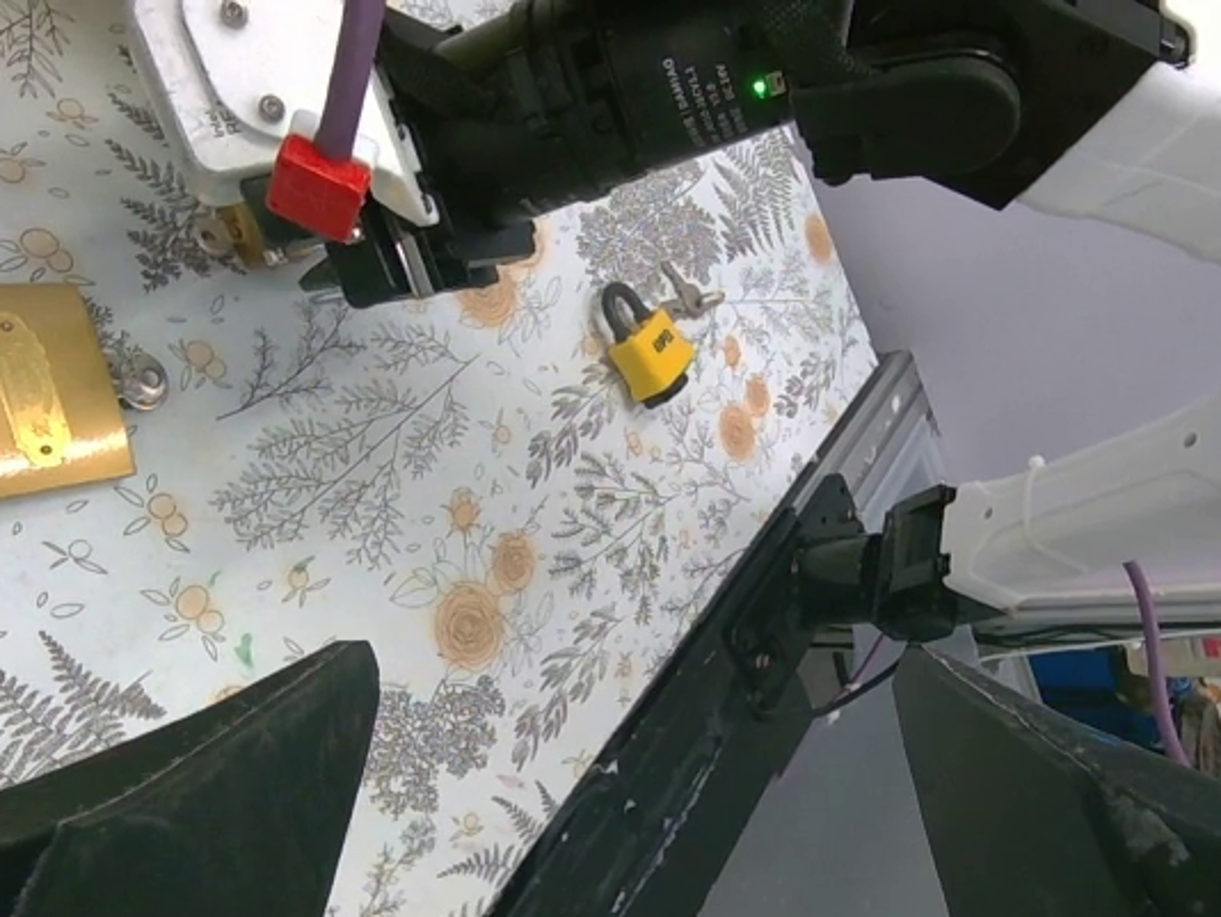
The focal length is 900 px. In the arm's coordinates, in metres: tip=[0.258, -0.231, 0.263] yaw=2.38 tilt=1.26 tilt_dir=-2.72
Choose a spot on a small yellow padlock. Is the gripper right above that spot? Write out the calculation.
Small yellow padlock: at (650, 353)
Spot straight below the gripper: (99, 699)
Error right in the picture ≈ 0.245 m
Error up in the picture ≈ 0.198 m
Picture right, in the arm's axes = (cos(yaw), sin(yaw)) = (cos(2.38), sin(2.38)) = (-0.724, 0.690)
Picture up, in the arm's axes = (-sin(yaw), cos(yaw)) = (-0.690, -0.724)
Move = error right × picture right + error up × picture up = 0.245 × (-0.724, 0.690) + 0.198 × (-0.690, -0.724) = (-0.314, 0.026) m
Target = tip + move = (0.258, -0.231) + (-0.314, 0.026) = (-0.056, -0.205) m
Length of the move = √((-0.314)² + 0.026²) = 0.315 m
Lined up (within 0.02 m)? 0.315 ≥ 0.02, so no
